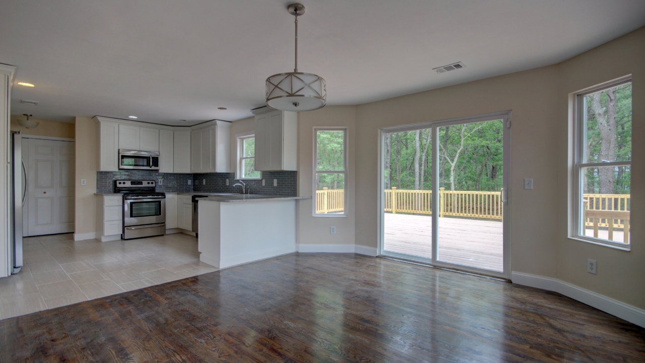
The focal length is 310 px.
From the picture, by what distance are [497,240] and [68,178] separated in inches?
308

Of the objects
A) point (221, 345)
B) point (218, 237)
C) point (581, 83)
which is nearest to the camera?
point (221, 345)

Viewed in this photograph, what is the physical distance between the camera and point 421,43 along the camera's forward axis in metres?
2.73

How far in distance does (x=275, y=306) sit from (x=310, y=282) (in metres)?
0.70

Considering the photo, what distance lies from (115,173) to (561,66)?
24.3ft

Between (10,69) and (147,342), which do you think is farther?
(10,69)

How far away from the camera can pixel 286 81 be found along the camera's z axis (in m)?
2.06

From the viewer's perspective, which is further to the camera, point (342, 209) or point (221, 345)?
point (342, 209)

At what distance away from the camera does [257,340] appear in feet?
7.23

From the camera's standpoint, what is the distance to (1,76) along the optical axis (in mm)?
3252

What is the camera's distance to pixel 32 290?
10.3ft

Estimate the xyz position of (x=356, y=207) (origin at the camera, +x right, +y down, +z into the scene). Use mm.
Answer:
(524, 400, 4824)

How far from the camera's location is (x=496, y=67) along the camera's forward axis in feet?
10.8

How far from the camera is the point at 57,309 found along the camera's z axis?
2.71m

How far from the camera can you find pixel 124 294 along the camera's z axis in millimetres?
3086

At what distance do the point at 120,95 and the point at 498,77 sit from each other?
4.87 metres

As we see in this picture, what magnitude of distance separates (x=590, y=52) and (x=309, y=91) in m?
2.74

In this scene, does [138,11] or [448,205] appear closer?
[138,11]

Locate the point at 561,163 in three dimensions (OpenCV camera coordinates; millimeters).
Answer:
(2403, -185, 3156)

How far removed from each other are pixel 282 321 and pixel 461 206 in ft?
8.57

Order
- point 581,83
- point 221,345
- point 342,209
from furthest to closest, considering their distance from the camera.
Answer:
point 342,209
point 581,83
point 221,345

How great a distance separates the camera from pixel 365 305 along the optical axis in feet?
9.19

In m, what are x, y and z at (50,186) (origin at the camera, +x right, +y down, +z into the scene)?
(-5.43, 0.10, 6.25)
